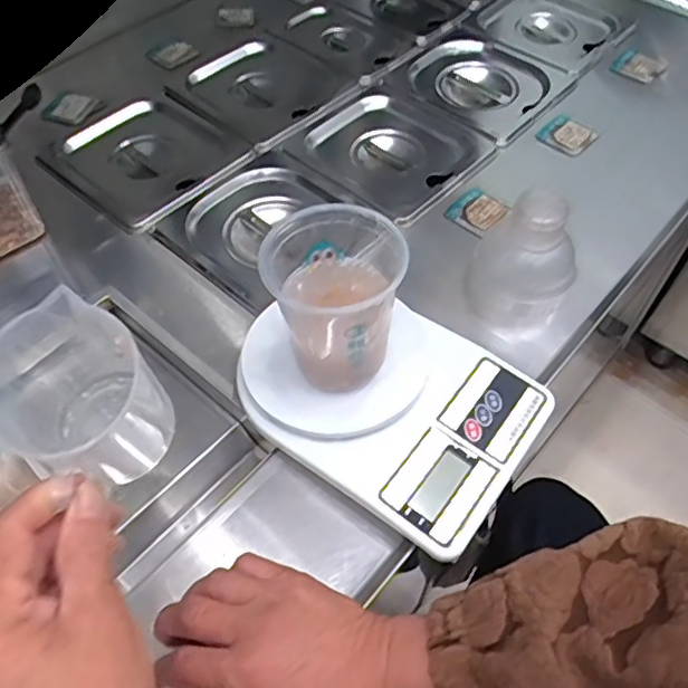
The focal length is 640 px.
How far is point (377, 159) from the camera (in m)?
0.67
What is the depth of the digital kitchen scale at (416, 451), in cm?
45.8
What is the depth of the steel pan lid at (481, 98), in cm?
74.7
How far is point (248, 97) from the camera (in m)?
0.72
